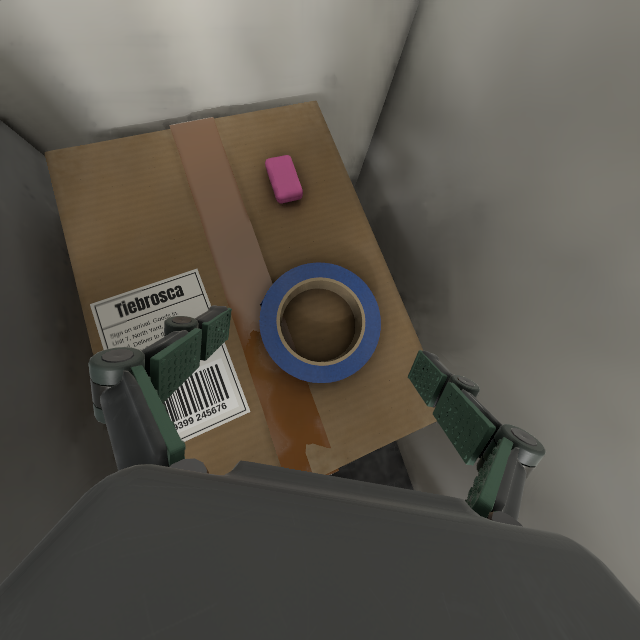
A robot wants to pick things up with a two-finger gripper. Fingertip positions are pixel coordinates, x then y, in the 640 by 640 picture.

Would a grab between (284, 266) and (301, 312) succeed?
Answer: Yes

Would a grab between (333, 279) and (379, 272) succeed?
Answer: No

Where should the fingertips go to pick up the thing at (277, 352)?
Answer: [[339, 337], [374, 362]]

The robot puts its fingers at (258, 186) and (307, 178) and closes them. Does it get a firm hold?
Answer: Yes

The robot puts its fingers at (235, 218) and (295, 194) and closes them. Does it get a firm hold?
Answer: No

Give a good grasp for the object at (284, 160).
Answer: [[261, 188], [306, 179]]

